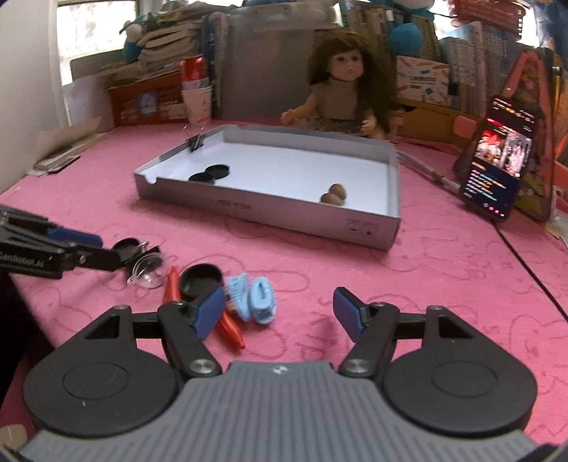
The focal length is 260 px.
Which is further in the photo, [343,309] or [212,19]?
[212,19]

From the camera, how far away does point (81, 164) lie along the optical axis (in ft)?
1.490

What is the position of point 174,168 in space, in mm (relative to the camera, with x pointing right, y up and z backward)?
(-153, 83, -355)

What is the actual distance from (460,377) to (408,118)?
1.870 ft

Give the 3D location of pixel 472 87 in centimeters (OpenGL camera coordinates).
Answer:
(41.9, 30.3, -40.5)

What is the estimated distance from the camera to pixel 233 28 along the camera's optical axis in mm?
523

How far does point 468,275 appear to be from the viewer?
0.637 feet

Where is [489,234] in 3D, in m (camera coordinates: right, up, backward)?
(0.248, -0.009, -0.243)

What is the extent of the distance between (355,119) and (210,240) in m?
0.376

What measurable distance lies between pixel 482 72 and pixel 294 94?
1.478 feet

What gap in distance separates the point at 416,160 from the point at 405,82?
228 millimetres

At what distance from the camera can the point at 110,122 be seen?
0.738 metres

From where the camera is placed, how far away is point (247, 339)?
159 millimetres

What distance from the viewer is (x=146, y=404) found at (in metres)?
0.040

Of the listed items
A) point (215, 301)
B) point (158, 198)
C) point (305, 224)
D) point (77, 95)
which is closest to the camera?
point (215, 301)

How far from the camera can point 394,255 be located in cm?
22.2

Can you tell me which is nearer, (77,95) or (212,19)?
(212,19)

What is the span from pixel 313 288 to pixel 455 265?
0.139 meters

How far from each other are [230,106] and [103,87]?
50.5 centimetres

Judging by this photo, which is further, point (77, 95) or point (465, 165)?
point (77, 95)

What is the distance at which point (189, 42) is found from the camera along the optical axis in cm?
53.0

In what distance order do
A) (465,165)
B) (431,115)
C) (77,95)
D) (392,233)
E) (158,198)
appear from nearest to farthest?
(392,233) → (158,198) → (465,165) → (431,115) → (77,95)

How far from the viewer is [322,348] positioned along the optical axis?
0.502 feet
